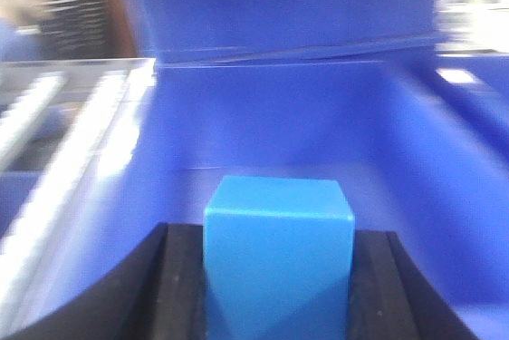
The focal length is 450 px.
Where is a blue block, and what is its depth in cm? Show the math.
Location: (279, 233)
Endpoints: (204, 260), (349, 266)
Apparent size = √((349 - 204)² + (266 - 260)²) = 145 px
Physical size ≈ 3.4 cm
Depth = focal length × physical size / apparent size = 450 × 3.4 / 145 = 10.6 cm
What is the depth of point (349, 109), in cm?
66.2
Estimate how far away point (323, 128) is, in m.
0.67
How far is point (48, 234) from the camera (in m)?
0.60
